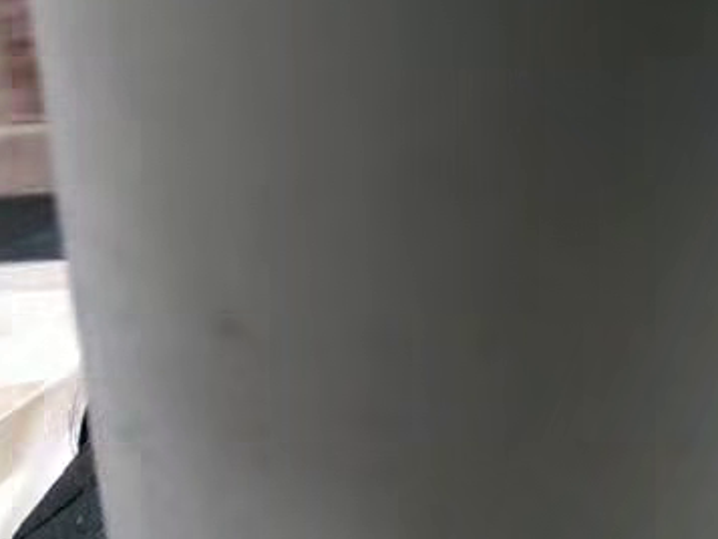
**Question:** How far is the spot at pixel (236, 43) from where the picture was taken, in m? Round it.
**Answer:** 0.04 m.

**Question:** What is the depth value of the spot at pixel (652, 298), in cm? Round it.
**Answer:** 5 cm.

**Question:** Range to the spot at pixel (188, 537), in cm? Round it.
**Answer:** 6 cm.

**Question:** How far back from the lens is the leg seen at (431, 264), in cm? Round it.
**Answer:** 5 cm.

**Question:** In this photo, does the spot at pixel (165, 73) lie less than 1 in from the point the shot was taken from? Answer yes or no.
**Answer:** No.

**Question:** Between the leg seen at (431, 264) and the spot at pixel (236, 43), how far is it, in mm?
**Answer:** 16 mm.

